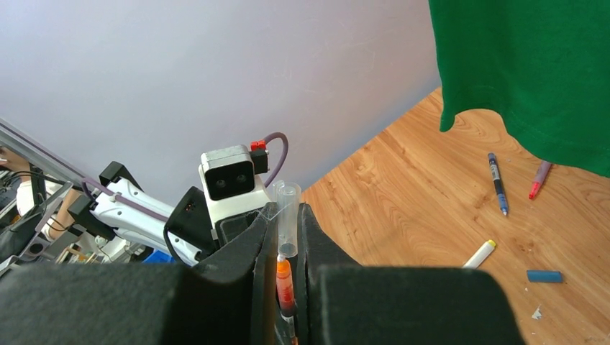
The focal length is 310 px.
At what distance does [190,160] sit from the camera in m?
0.72

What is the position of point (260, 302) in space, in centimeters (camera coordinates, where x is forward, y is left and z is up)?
(7.0, 0.9, -3.0)

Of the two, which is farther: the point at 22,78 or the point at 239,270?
the point at 22,78

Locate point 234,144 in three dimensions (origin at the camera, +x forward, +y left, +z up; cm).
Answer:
(72.3, 15.9, 6.2)

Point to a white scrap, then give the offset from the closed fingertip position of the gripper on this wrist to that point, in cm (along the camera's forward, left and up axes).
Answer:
(536,313), offset (18.5, -26.2, -13.6)

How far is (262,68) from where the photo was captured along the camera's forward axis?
654mm

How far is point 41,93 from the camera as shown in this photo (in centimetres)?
60.2

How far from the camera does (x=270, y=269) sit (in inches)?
3.56

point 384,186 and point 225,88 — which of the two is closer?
point 384,186

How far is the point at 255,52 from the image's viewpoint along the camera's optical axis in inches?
25.03

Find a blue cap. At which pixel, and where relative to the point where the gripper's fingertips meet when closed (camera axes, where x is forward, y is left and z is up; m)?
(544, 277), offset (0.195, -0.279, -0.100)

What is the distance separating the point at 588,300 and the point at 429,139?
1.192 feet

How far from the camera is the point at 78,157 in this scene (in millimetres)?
675

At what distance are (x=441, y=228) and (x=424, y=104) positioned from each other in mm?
336

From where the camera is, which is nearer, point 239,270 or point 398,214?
point 239,270

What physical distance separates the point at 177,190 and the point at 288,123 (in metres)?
0.32

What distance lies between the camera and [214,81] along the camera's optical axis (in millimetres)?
650

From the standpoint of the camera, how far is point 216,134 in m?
0.71

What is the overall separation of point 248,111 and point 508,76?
54.2 centimetres

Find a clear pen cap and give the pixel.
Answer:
(286, 208)
